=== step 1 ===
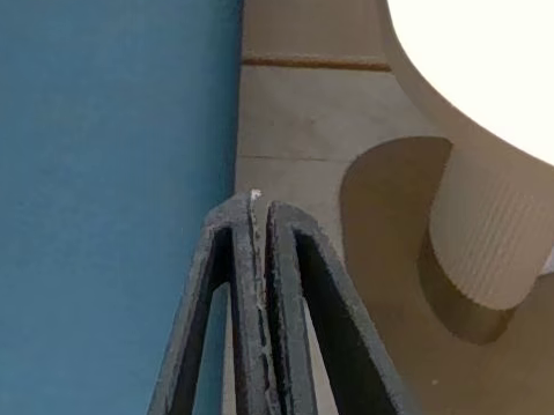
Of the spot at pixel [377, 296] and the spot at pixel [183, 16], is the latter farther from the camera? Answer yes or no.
No
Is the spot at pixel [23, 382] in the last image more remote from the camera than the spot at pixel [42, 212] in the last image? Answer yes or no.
No
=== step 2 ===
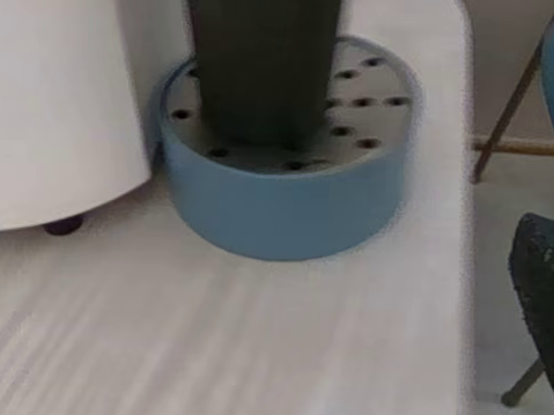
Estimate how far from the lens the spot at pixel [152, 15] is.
37.1 cm
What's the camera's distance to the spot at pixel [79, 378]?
33.3 cm
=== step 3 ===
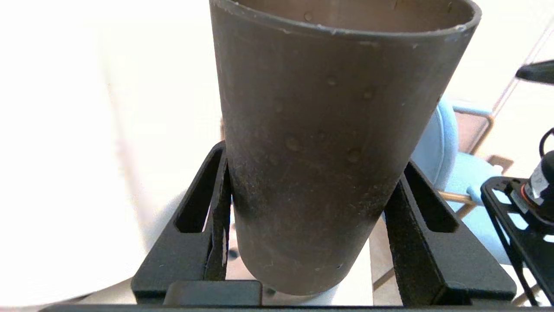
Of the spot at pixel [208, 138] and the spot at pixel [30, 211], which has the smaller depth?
The spot at pixel [30, 211]
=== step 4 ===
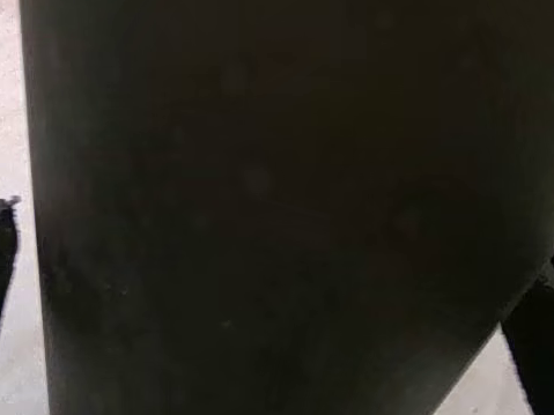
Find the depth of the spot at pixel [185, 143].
8.8 cm
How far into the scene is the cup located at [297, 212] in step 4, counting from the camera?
9.0 cm
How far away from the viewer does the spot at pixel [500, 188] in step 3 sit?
52.6 cm
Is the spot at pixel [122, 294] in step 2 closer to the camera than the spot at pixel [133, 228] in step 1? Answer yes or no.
Yes
